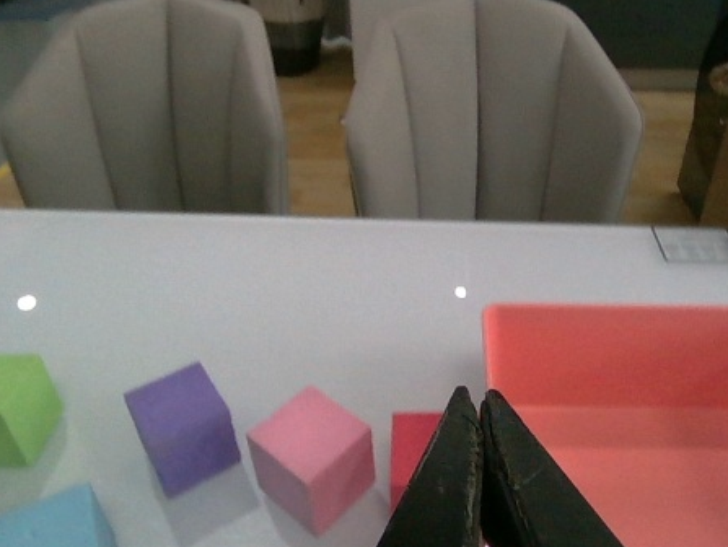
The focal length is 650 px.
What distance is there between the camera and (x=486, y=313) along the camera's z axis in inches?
18.15

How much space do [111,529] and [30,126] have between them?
2.628ft

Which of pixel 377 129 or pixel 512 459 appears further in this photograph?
pixel 377 129

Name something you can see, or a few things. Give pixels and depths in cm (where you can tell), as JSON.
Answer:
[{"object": "pink tray", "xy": [619, 355]}, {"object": "small label", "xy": [714, 245], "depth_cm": 71.0}]

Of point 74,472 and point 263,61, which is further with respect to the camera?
point 263,61

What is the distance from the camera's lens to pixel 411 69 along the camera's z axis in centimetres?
96.3

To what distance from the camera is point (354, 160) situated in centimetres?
92.3

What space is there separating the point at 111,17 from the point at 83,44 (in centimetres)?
6.5

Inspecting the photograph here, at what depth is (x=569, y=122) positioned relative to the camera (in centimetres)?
97.5

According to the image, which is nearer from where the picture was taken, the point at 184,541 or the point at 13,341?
the point at 184,541

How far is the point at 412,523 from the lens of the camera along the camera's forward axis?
71 mm

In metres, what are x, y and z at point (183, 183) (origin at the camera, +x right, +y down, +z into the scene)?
(-0.303, -0.154, 1.129)

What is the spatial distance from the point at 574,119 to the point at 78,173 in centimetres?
81.0

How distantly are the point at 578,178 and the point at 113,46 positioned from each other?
76.4 centimetres

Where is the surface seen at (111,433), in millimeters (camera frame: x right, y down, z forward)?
(-199, 127, 534)

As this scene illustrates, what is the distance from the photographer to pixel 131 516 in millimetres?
472

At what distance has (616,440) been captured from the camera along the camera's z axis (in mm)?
488

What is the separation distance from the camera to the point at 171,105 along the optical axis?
1.077 metres
